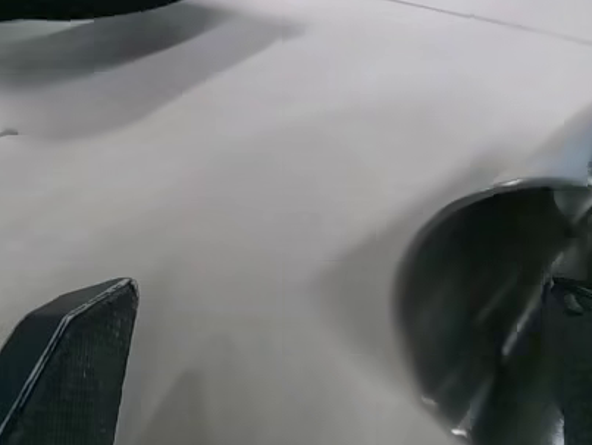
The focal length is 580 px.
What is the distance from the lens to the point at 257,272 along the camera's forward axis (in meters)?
0.141

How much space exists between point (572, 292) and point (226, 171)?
4.26 inches

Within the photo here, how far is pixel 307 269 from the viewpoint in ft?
0.465

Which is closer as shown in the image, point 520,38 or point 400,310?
point 400,310

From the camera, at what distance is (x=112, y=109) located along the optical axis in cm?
20.2

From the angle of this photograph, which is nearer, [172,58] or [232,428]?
[232,428]

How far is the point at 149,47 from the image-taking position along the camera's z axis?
0.808 ft

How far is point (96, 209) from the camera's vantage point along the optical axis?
15.6cm

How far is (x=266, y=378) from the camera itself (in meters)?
0.116

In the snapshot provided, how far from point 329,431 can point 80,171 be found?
10.9 centimetres

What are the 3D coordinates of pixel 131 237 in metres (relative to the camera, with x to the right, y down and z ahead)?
(-0.042, 0.004, 0.148)

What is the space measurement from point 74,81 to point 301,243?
0.409 feet

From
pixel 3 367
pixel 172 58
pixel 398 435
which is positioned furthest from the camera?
pixel 172 58

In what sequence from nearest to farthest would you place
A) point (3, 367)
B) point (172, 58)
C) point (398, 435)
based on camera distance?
1. point (3, 367)
2. point (398, 435)
3. point (172, 58)

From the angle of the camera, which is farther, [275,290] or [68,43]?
[68,43]

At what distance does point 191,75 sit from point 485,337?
15.6cm

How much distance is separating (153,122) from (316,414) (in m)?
0.123

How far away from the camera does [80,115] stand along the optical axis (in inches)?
7.78

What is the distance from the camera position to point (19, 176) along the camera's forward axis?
16.7 centimetres

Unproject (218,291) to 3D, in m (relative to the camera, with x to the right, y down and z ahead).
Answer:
(-0.018, 0.016, 0.135)

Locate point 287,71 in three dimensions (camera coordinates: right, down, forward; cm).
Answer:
(-0.4, -6.1, 23.4)

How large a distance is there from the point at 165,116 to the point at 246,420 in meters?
0.122

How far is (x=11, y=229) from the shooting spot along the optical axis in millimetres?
148
